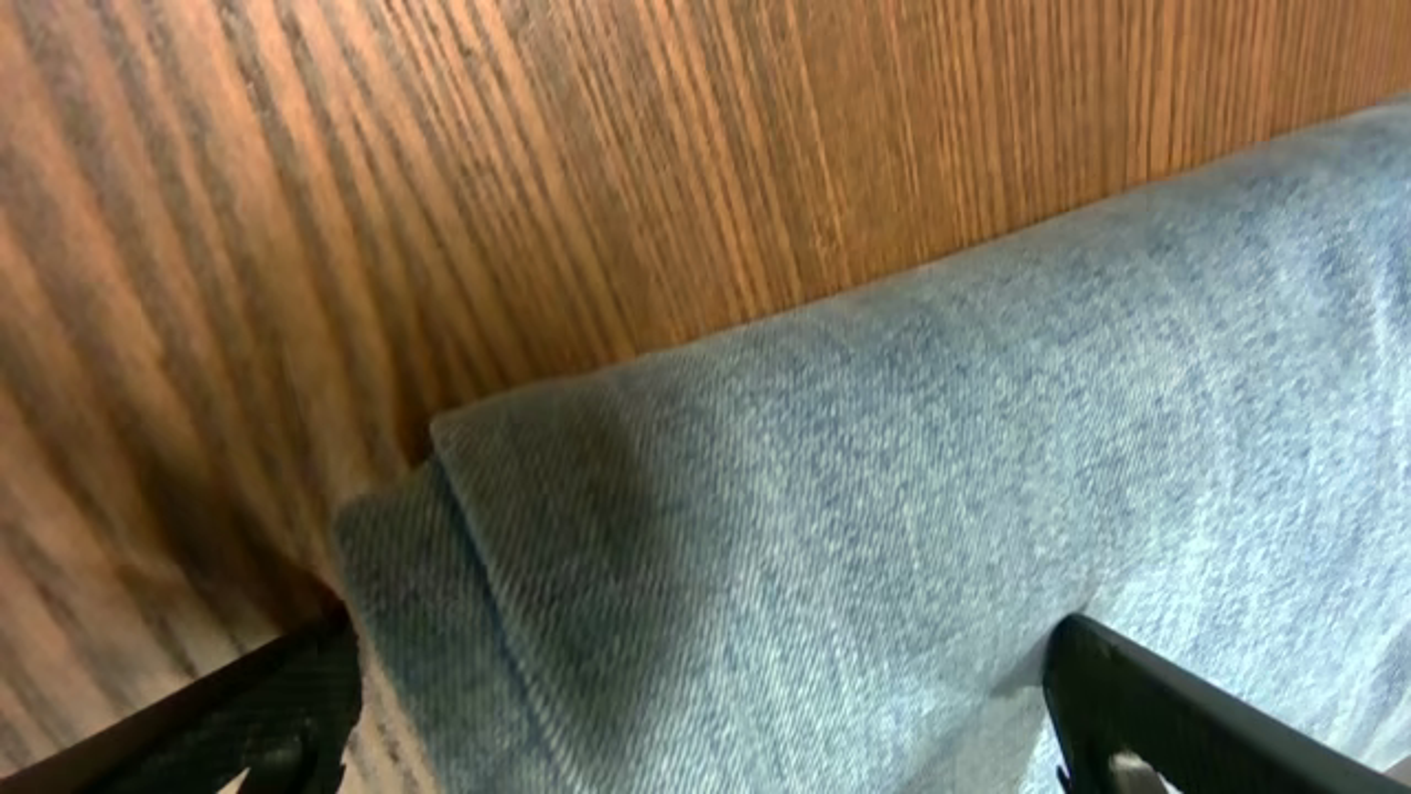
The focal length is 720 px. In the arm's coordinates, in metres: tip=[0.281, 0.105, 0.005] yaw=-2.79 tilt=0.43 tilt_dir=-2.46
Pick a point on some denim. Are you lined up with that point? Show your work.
Denim: at (728, 561)
Where the gripper would land: (700, 651)
Offset right in the picture ~ -0.004 m
Offset up in the picture ~ 0.024 m
Picture right, in the arm's axes = (cos(yaw), sin(yaw)) = (cos(-2.79), sin(-2.79)) = (-0.939, -0.344)
Picture up, in the arm's axes = (-sin(yaw), cos(yaw)) = (0.344, -0.939)
Move = offset right * picture right + offset up * picture up = -0.004 * (-0.939, -0.344) + 0.024 * (0.344, -0.939) = (0.012, -0.021) m
Target = tip + move = (0.281, 0.105) + (0.012, -0.021) = (0.293, 0.084) m
Distance to move = sqrt(0.012**2 + (-0.021)**2) = 0.024 m
Lined up (within 0.02 m)? 0.024 >= 0.02, so no
